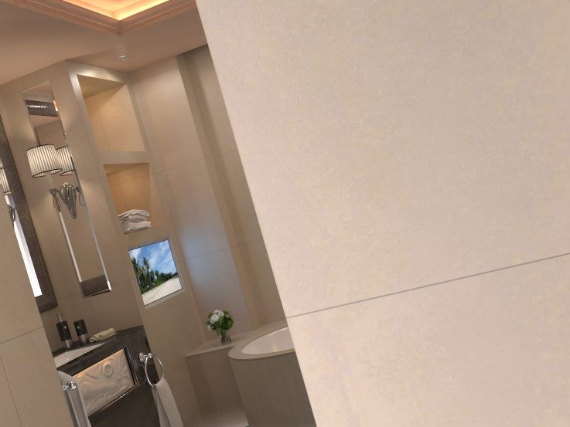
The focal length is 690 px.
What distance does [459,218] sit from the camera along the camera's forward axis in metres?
0.85

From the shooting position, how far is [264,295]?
191 inches

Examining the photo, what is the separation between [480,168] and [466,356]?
0.24m

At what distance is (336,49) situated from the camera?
87cm

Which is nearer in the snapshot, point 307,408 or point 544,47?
point 544,47

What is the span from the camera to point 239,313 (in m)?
4.74

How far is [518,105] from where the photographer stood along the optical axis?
818 millimetres

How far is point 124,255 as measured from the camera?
4119mm

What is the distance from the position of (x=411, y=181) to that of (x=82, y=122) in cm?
354

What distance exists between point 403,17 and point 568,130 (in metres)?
0.24

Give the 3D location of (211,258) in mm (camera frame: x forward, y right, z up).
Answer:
(4767, -512, -313)

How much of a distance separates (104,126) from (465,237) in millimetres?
4289

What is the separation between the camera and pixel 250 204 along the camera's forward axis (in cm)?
481

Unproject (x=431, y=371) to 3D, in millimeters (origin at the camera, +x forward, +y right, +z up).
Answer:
(874, 189, -203)

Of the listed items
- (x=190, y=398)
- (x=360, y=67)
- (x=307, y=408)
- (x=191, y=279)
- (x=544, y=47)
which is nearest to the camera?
(x=544, y=47)

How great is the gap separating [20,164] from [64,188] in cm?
34

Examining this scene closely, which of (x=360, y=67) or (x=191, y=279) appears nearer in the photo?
(x=360, y=67)

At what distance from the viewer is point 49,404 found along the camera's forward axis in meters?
1.91

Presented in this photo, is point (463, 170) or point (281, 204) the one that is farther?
point (281, 204)

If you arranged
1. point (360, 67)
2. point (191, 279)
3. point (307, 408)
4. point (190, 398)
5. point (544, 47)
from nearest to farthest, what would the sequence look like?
point (544, 47) < point (360, 67) < point (307, 408) < point (190, 398) < point (191, 279)

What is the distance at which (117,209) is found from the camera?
485cm

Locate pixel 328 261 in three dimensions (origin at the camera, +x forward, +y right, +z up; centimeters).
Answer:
(90, 6, -6)

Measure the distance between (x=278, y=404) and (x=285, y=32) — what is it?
10.3 ft
